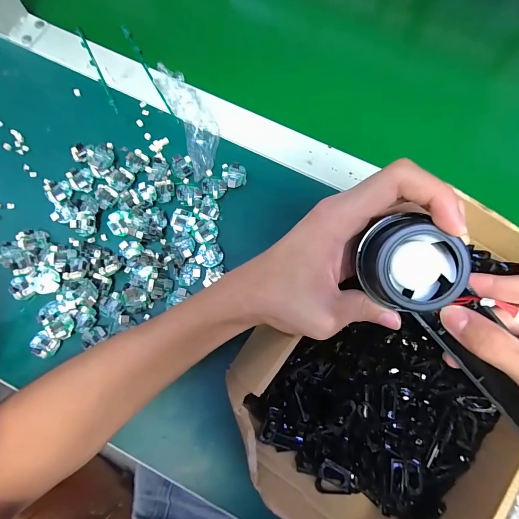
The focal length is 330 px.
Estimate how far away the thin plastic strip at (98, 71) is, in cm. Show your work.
Endpoints: (77, 28), (118, 115)
True span ≈ 10.6 cm
Apparent span = √((118 - 77)² + (115 - 28)²) = 96 px
Distance from the camera = focal length × true span / apparent span = 330 × 10.6 / 96 = 36.4 cm
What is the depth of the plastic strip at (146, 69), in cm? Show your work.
Endpoints: (122, 25), (176, 122)
True span ≈ 12.2 cm
Apparent span = √((176 - 122)² + (122 - 25)²) = 111 px
Distance from the camera = focal length × true span / apparent span = 330 × 12.2 / 111 = 36.3 cm
